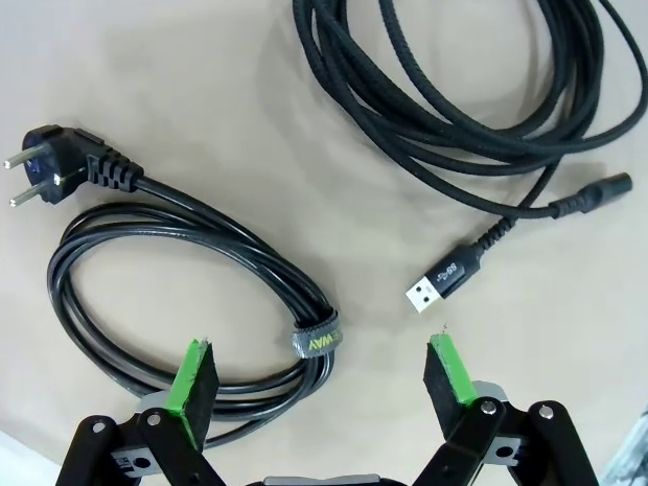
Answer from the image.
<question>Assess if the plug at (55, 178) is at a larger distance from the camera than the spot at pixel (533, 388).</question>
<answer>no</answer>
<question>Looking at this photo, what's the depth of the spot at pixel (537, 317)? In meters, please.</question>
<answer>0.167 m</answer>
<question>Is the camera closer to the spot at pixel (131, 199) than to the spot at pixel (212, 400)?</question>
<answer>no</answer>
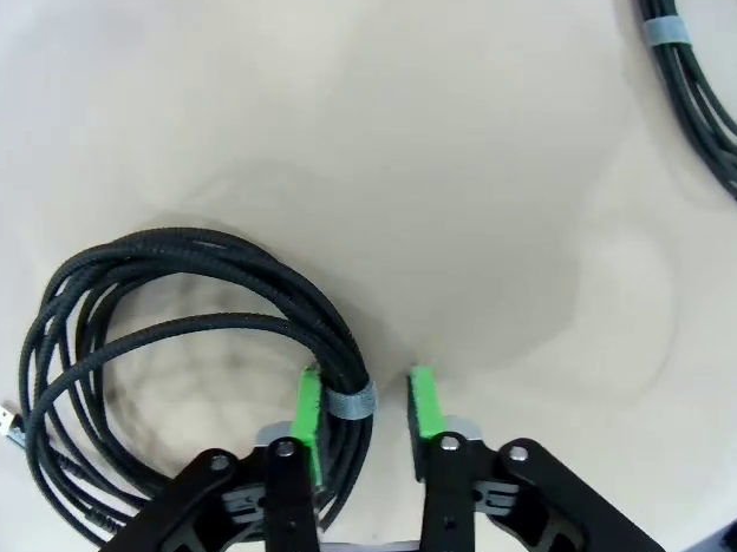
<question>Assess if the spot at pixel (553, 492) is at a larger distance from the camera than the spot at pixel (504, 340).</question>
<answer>no</answer>
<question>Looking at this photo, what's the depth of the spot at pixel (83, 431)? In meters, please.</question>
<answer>0.152 m</answer>
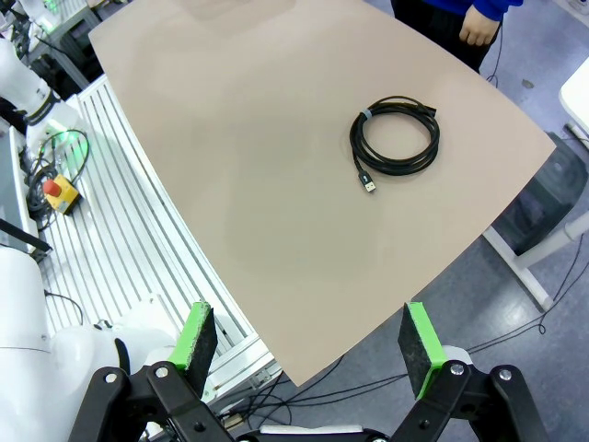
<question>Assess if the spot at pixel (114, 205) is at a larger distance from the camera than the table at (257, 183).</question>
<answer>yes</answer>
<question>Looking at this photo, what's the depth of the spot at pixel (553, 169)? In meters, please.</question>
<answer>0.917 m</answer>
